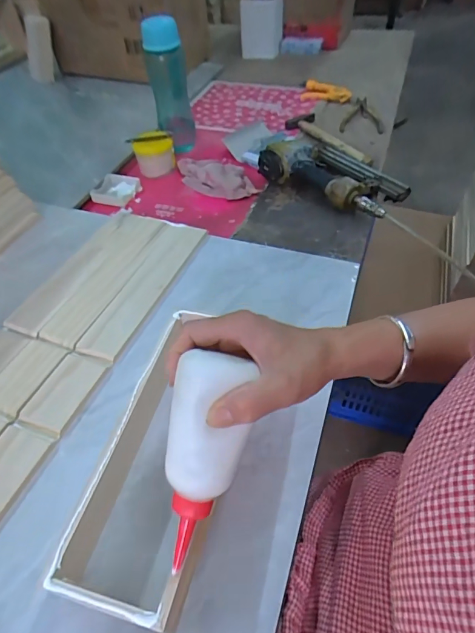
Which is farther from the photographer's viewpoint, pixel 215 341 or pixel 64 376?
pixel 64 376

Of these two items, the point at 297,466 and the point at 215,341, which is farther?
the point at 297,466

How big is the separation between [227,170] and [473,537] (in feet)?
2.335

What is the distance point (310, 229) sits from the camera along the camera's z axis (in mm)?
636

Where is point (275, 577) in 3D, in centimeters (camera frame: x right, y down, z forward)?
(3.3, 22.1, 32.6)

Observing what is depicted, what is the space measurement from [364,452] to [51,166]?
1.036 metres

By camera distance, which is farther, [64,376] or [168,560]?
[64,376]

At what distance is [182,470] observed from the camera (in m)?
0.263

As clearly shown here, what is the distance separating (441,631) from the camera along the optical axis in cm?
14.8

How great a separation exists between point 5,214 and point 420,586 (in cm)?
70.1

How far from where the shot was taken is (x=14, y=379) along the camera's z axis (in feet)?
1.507

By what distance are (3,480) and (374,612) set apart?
1.144 ft

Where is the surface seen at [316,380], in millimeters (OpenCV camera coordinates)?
(57, 46, 280)

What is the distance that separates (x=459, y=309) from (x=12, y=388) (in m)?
0.479

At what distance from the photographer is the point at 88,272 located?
56.6 cm

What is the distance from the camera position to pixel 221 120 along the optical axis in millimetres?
965

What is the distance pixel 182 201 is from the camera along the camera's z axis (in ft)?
2.381

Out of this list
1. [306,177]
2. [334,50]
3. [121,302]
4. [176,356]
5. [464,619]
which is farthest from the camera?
[334,50]

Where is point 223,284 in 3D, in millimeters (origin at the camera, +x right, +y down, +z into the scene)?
(-20, -46, 555)

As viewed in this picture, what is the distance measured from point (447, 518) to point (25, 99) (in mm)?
1440

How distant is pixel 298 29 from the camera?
4.219ft

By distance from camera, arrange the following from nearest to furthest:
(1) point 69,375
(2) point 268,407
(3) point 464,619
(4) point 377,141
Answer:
(3) point 464,619 → (2) point 268,407 → (1) point 69,375 → (4) point 377,141

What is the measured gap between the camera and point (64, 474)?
38.7 centimetres
